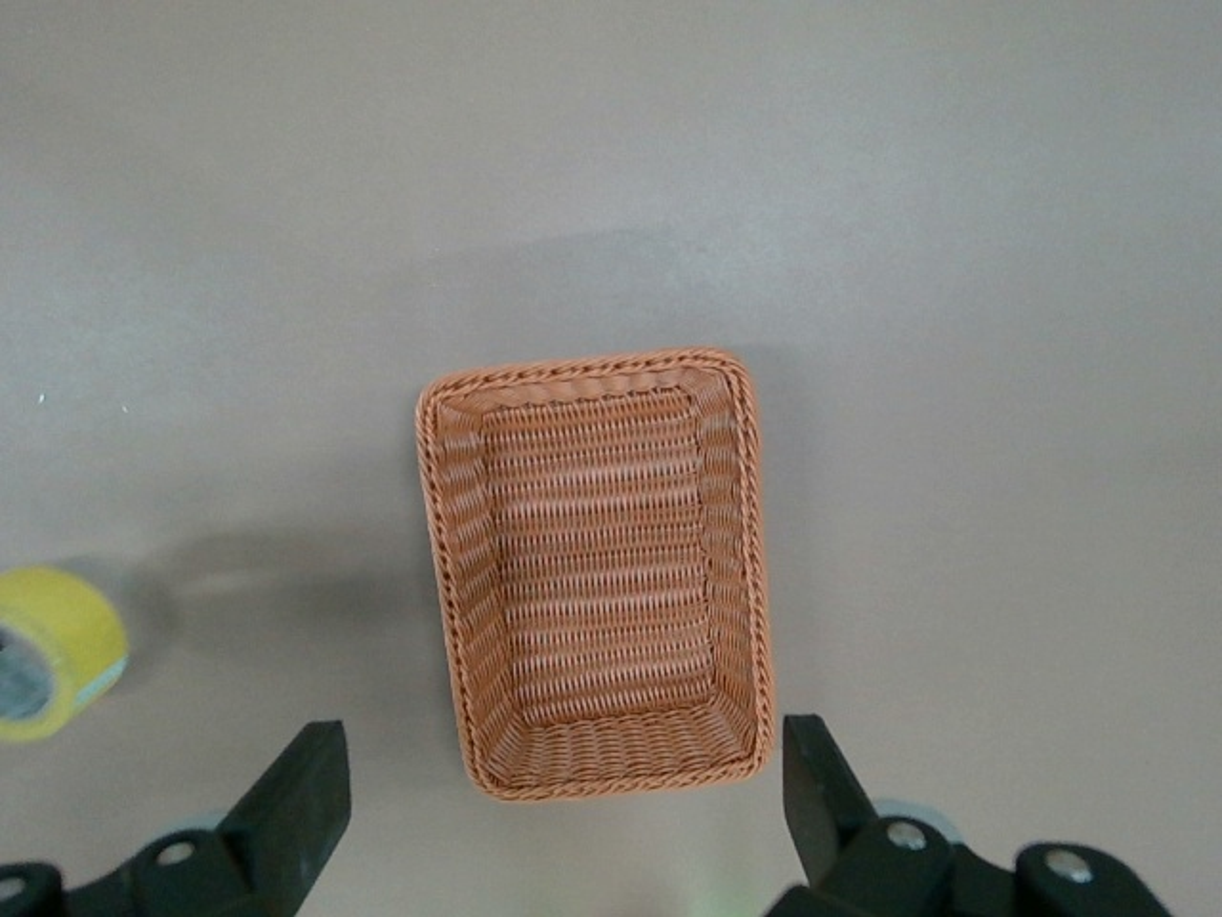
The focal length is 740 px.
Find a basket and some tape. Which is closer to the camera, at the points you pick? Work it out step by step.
Basket: at (592, 486), depth ~ 59.6 cm
Tape: at (62, 631), depth ~ 54.0 cm
Depths: 54.0 < 59.6
Closer to the camera: tape
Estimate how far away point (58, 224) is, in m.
0.564
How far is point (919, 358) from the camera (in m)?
0.581
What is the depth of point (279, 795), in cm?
12.0
